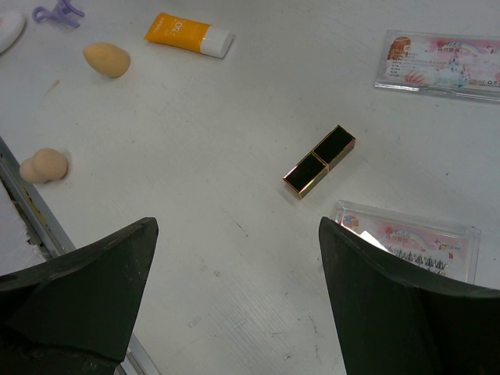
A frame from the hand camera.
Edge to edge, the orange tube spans four centimetres.
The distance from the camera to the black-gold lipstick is twenty-eight centimetres.
